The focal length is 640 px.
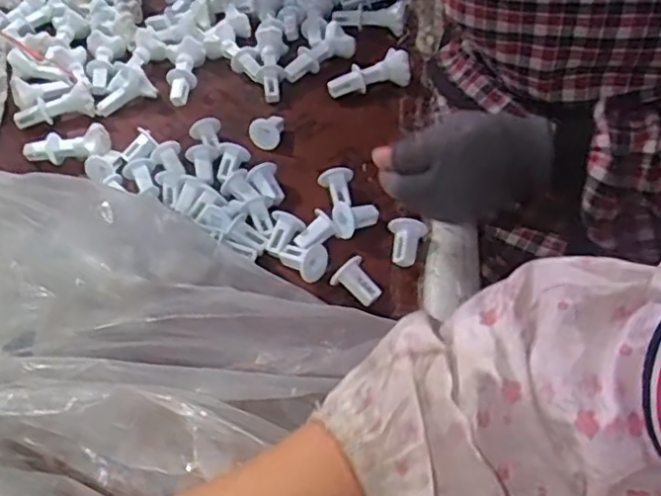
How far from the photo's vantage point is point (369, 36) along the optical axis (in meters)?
0.732

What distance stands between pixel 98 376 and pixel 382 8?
1.742 feet

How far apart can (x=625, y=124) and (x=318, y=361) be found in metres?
0.277

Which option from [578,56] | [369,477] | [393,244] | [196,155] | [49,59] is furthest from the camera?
[49,59]

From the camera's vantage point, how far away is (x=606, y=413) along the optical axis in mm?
315

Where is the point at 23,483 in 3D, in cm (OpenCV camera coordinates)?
(-20.8, 16.0, 42.3)

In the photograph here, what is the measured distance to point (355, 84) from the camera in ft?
2.226

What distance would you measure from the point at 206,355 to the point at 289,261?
123 mm

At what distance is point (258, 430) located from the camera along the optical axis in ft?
1.386

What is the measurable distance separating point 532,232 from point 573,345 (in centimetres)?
27.4

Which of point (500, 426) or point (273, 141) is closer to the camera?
point (500, 426)

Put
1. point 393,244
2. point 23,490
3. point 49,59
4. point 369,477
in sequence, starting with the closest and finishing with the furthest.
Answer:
point 369,477 → point 23,490 → point 393,244 → point 49,59

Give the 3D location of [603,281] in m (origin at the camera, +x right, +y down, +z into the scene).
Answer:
(0.135, 0.016, 0.334)

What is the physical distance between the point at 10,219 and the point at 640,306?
426mm

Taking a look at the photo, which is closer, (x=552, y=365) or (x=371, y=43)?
(x=552, y=365)

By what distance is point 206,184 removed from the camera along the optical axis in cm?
58.9

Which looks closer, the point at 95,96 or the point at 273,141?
the point at 273,141

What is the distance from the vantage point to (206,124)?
25.15 inches

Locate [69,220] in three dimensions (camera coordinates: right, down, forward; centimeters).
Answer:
(-20.5, -2.1, 49.1)

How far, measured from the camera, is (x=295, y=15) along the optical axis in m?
0.742

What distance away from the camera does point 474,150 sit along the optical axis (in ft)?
1.604

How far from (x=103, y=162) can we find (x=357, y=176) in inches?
9.74

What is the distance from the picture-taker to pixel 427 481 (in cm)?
33.7
